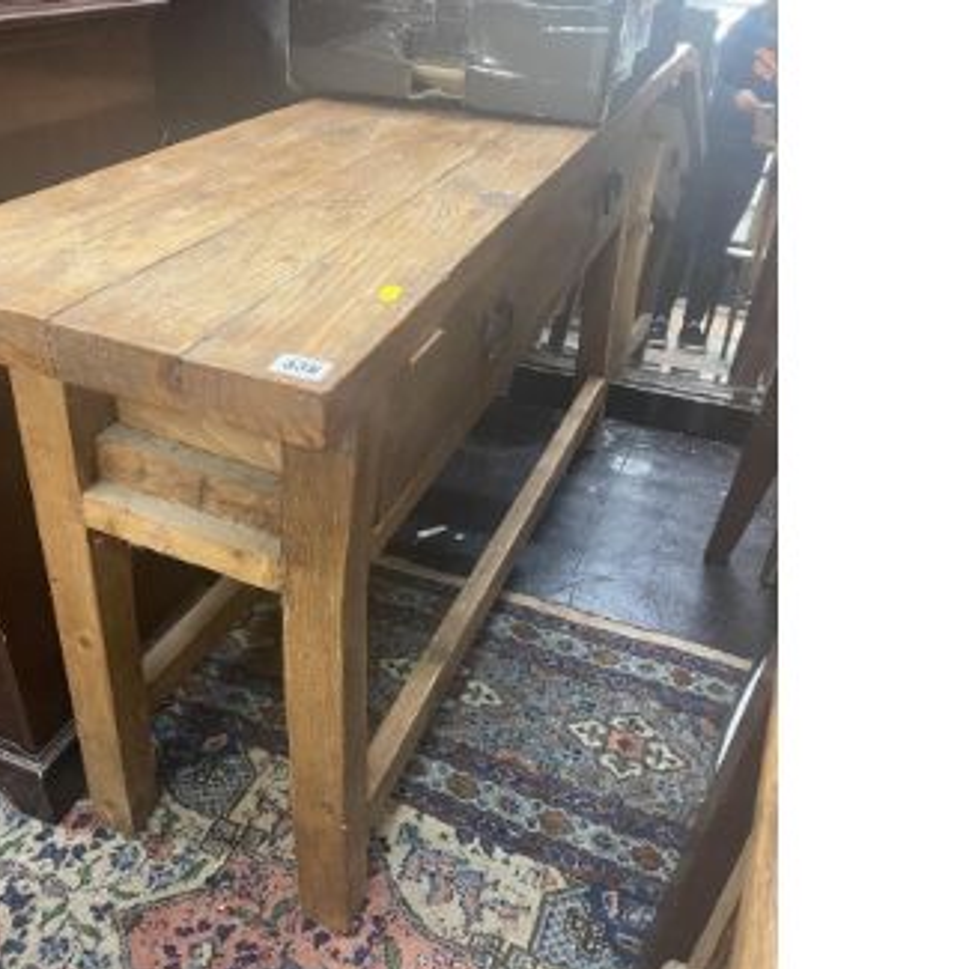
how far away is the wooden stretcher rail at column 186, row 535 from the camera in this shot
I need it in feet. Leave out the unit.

5.3

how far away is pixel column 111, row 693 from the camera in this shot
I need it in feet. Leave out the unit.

6.3

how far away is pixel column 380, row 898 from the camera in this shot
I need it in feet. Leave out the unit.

6.8

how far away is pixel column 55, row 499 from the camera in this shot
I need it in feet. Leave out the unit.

5.5

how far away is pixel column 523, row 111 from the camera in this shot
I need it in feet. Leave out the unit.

7.0

